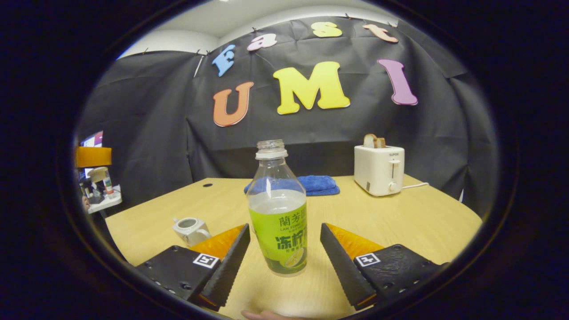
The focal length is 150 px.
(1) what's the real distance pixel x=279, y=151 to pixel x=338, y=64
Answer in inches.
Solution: It's about 29.2in.
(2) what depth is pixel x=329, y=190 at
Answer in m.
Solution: 0.465m from the camera.
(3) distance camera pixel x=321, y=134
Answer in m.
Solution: 0.626m or so.
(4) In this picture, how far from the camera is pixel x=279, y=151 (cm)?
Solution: The camera is 13.7cm from pixel x=279, y=151.
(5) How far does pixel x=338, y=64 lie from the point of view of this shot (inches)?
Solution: Somewhere near 20.7in.
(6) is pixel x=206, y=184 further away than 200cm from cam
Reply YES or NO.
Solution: NO.
